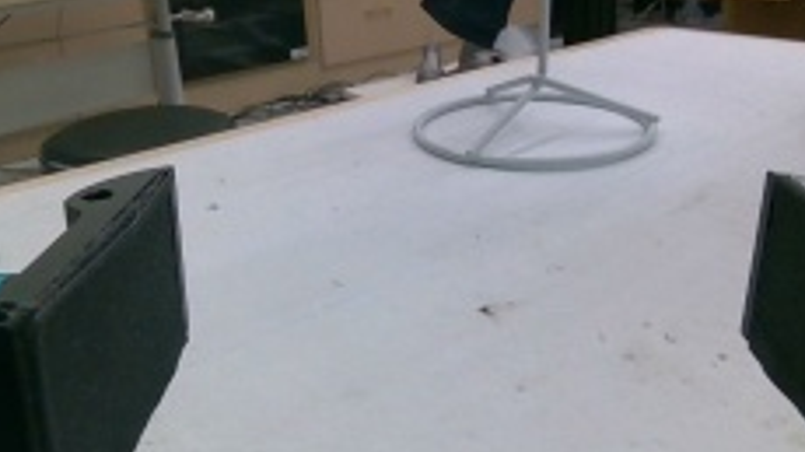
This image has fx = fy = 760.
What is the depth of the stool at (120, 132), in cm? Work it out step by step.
Physical span ≈ 29.4 cm
Opposite edges: (38, 152), (212, 111)
Span in the image = √((212 − 38)² + (152 − 111)²) = 179 px
Depth = focal length × physical span / span in the image = 760 × 29.4 / 179 = 124.8 cm
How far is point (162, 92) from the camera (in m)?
2.023
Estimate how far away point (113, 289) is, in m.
0.079
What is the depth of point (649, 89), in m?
0.510
